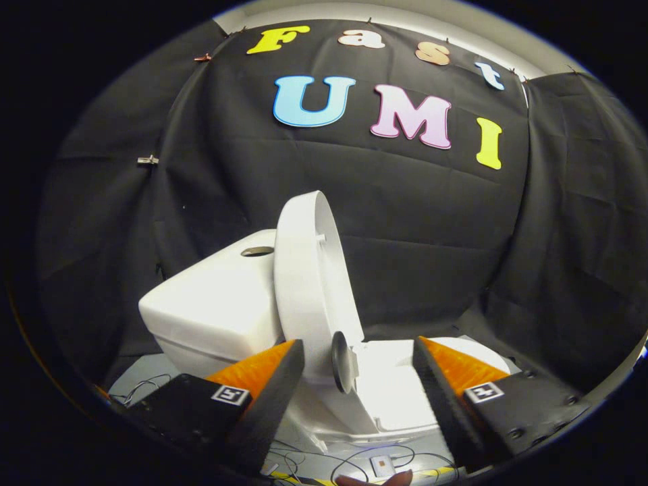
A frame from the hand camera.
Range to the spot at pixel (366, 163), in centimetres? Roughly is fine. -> 77 cm.
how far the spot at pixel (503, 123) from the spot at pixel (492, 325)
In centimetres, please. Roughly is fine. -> 132 cm.
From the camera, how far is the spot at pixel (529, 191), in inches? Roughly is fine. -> 30 in.
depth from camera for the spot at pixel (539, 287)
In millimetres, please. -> 664 mm.
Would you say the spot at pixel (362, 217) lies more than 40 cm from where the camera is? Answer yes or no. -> Yes.
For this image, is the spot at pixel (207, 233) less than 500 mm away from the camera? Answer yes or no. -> No.
